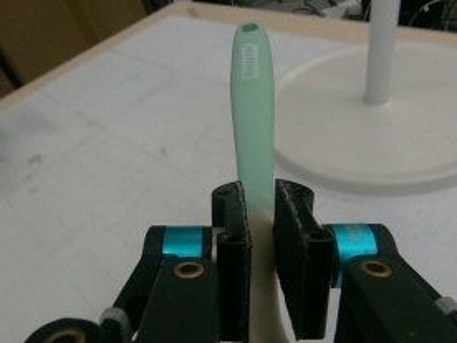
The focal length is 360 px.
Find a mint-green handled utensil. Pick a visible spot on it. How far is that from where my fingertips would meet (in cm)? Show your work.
Where the fingertips would meet: pixel (249, 219), depth ≈ 11.2 cm
Mint-green handled utensil: pixel (252, 62), depth ≈ 12.0 cm
Forward = object depth - fingertip depth = 12.0 - 11.2 = 0.8 cm
Right of the fingertips ≈ 0.2 cm
Down from the fingertips ≈ -5.2 cm
Distance = √(forward² + right² + down²) = √(0.8² + 0.2² + (-5.2)²) = 5.3 cm
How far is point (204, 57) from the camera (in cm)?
47.9
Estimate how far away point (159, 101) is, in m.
0.422
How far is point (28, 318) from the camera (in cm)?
25.1
